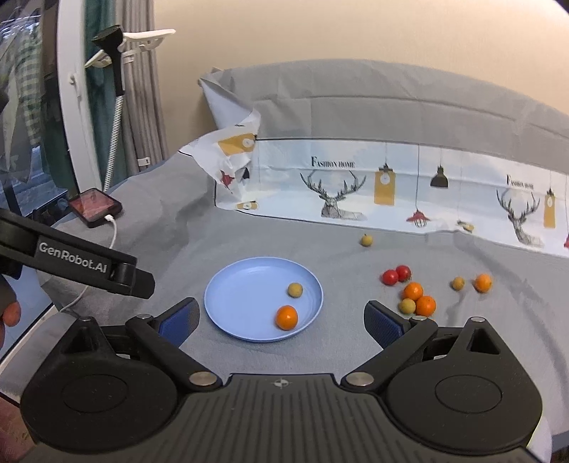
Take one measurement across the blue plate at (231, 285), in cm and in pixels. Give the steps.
Actual span ≈ 19.5 cm
Edge pixels: (203, 299), (323, 299)
Span in pixels = 323 - 203 = 120 px
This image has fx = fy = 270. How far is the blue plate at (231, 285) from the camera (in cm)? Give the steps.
Distance = focal length × actual span / span in pixels = 270 × 19.5 / 120 = 43.9 cm
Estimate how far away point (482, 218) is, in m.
0.610
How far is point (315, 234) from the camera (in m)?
0.624
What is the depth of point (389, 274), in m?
0.465
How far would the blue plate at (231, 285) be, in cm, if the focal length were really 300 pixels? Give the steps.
Distance = focal length × actual span / span in pixels = 300 × 19.5 / 120 = 48.8 cm
